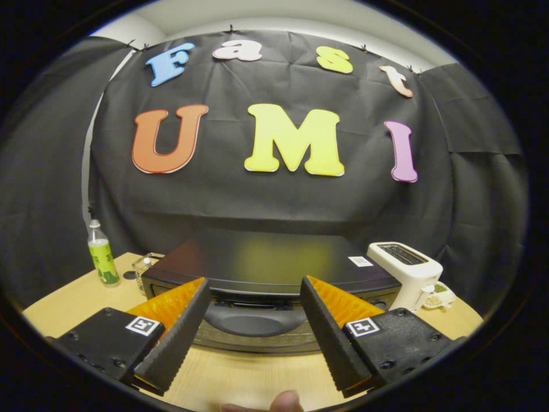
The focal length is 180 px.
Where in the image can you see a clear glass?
(142,266)

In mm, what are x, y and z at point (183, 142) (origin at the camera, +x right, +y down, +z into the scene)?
(-297, -244, 522)

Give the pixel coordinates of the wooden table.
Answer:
(70,297)

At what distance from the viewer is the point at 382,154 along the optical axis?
1.979 ft

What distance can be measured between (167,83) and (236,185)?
2.032 ft

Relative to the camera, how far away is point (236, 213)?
0.55 m

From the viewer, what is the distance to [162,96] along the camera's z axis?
498 mm

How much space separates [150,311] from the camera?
72 mm

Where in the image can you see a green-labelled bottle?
(101, 254)

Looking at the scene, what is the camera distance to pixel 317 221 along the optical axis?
0.58 meters

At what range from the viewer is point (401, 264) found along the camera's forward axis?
0.27 meters

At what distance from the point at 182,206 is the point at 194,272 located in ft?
1.33

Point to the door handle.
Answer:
(254, 320)

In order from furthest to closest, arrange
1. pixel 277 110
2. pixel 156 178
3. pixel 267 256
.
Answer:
pixel 277 110
pixel 156 178
pixel 267 256

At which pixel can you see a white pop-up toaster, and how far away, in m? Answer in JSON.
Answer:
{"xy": [405, 269], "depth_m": 0.254}

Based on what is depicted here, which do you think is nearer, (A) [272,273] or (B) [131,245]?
(A) [272,273]

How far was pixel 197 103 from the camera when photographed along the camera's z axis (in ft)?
1.72

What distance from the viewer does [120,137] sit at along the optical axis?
47.0 cm

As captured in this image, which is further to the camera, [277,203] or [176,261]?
[277,203]

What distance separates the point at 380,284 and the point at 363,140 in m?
0.62

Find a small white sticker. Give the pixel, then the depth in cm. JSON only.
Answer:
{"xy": [360, 261], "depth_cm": 24.4}

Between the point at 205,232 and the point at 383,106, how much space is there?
91.8 centimetres

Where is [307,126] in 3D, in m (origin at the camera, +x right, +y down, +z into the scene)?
(0.121, -0.317, 0.584)
